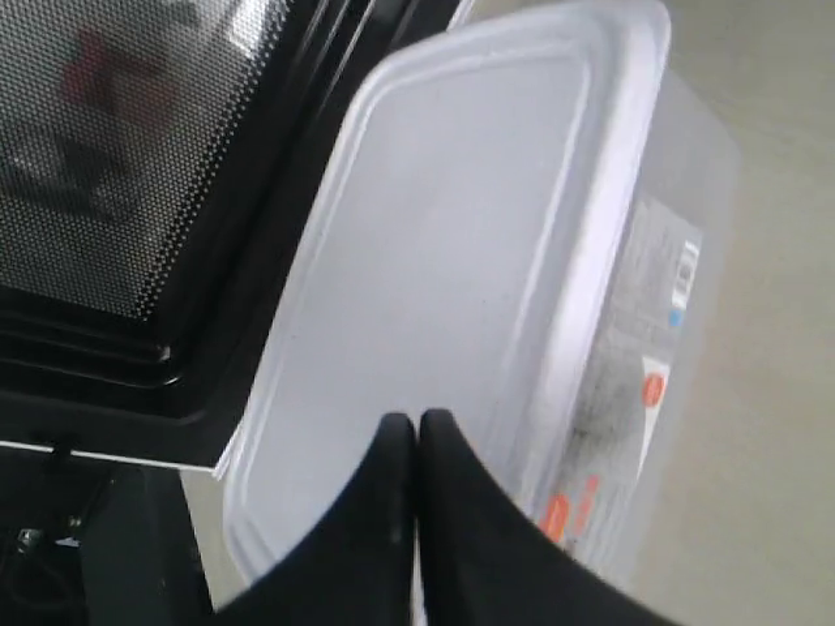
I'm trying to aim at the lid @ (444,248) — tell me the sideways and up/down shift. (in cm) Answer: Right 0.9 centimeters and up 1.9 centimeters.
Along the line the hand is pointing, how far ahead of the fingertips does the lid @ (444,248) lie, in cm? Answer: Approximately 7.0 centimeters.
